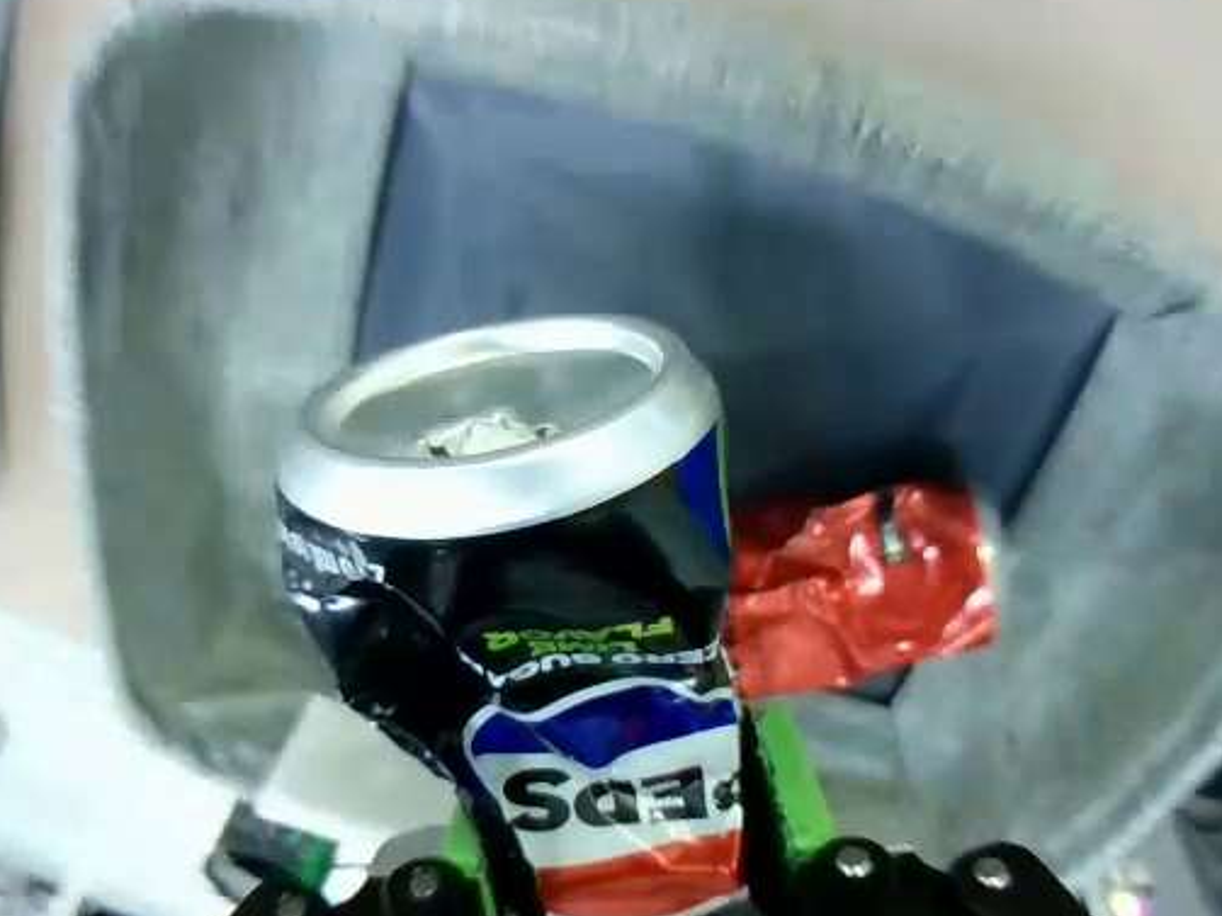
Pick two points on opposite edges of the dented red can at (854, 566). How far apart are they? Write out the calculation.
True size ≈ 5.0 cm
Edge pixels: (845, 498), (870, 679)
Size in the image = √((870 - 845)² + (679 - 498)²) = 183 px
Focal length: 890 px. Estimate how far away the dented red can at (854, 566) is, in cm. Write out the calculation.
Distance from the camera = focal length · true size / size in the image = 890 · 5.0 / 183 = 24.3 cm
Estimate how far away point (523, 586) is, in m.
0.092
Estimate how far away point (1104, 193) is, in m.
0.206
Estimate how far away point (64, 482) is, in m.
0.286
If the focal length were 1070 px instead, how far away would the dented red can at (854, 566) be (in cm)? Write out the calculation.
Distance from the camera = focal length · true size / size in the image = 1070 · 5.0 / 183 = 29.2 cm
